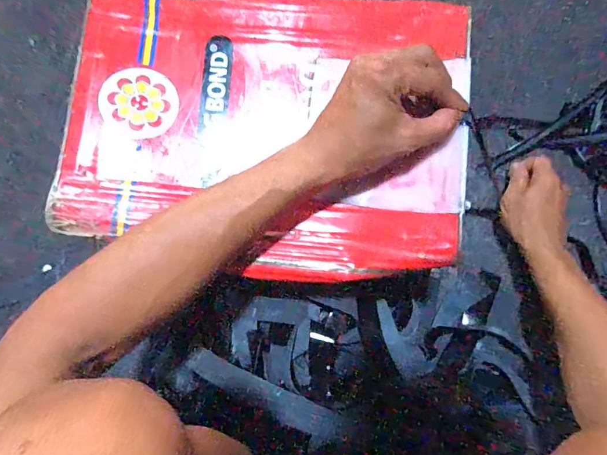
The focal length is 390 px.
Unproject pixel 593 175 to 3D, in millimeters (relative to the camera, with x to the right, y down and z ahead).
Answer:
(383, -69, 521)

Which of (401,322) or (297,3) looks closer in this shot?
(297,3)

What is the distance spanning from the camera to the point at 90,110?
344 mm

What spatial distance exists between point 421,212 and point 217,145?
0.630ft

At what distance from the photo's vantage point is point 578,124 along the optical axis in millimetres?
521

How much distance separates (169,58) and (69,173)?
0.452ft

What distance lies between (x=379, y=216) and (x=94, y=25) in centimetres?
31.1

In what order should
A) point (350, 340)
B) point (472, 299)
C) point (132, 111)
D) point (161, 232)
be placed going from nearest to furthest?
point (161, 232)
point (132, 111)
point (350, 340)
point (472, 299)

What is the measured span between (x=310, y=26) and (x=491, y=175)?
0.33 metres

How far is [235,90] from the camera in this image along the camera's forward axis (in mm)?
365

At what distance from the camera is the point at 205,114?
36.4cm

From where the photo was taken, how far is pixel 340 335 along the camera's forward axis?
45.4 centimetres

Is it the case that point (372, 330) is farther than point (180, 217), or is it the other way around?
point (372, 330)

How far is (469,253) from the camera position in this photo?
1.747 ft

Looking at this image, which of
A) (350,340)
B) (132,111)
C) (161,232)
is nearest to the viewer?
(161,232)

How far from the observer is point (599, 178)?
1.697 ft

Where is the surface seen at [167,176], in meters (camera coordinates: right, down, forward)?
(-0.123, -0.046, 0.354)

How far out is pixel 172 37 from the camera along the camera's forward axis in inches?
14.20

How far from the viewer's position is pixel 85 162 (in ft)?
1.12

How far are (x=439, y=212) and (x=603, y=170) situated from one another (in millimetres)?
347

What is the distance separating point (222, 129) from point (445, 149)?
0.20 meters

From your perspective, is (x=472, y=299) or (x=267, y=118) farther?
(x=472, y=299)

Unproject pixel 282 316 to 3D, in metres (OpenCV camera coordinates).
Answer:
(-0.024, 0.100, 0.450)
